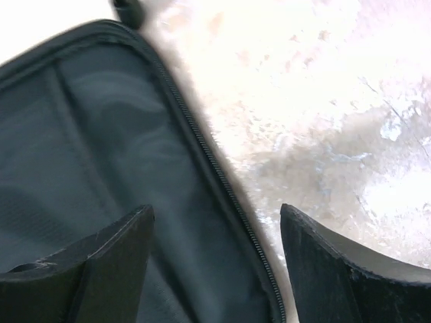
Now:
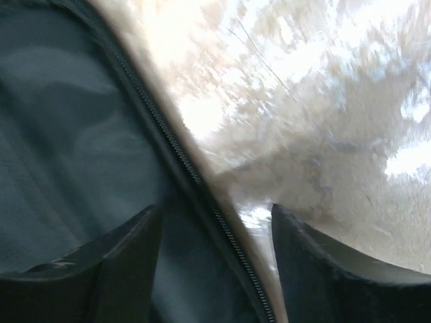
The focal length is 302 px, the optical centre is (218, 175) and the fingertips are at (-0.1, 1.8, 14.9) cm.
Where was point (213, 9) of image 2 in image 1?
[246, 55]
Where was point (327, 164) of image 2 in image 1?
[326, 171]
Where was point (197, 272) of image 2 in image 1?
[220, 259]
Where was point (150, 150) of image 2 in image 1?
[188, 157]
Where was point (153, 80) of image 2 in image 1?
[194, 103]
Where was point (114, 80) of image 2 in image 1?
[163, 101]
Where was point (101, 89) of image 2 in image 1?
[152, 107]
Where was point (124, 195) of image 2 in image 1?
[162, 193]
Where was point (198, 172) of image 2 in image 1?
[225, 177]
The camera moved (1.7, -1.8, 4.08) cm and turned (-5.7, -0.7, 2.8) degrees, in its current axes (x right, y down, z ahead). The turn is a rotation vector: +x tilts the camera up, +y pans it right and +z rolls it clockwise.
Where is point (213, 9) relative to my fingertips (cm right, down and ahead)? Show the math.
Same point in image 1: (246, 55)
Lens distortion: small
With the camera's turn undone = (246, 55) rotated by (5.7, 0.7, -2.8) degrees = (244, 17)
Parallax in x = 244 − 213 = 31 px
Pixels from centre = 244 − 218 = 26 px
Depth = (focal length × move right − pixels from centre × move ahead) ÷ parallax = (302 × 1.7 − 26 × 4.08) ÷ 31 = (513.4 − 106.08) ÷ 31 = 407.32 ÷ 31 = 13.1 cm
Right of the camera = (x − centre x) × depth ÷ focal length = (213 − 218) × 13.1 ÷ 302 = -0.2 cm
Down from the camera = (y − centre y) × depth ÷ focal length = (9 − 175) × 13.1 ÷ 302 = -7.2 cm
Offset = (right, down, depth) − fingertips = (-0.2, -7.2, 13.1) − (-0.1, 1.8, 14.9) = (-0.1, -9.0, -1.8) cm
Between the fingers? no
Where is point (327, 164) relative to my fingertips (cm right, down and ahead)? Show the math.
Same point in image 1: (326, 171)
Lens distortion: small
With the camera's turn undone = (326, 171) rotated by (5.7, 0.7, -2.8) degrees = (330, 135)
Parallax in y = 135 − 164 = -29 px
Pixels from centre = 135 − 175 = -40 px
Depth = (focal length × move down − pixels from centre × move ahead) ÷ parallax = (302 × (-1.8) − (-40) × 4.08) ÷ (-29) = (-543.6 − (-163.2)) ÷ (-29) = -380.4 ÷ (-29) = 13.1 cm
Right of the camera = (x − centre x) × depth ÷ focal length = (327 − 218) × 13.1 ÷ 302 = 4.7 cm
Down from the camera = (y − centre y) × depth ÷ focal length = (164 − 175) × 13.1 ÷ 302 = -0.5 cm
Offset = (right, down, depth) − fingertips = (4.7, -0.5, 13.1) − (-0.1, 1.8, 14.9) = (4.8, -2.3, -1.8) cm
Between the fingers? no
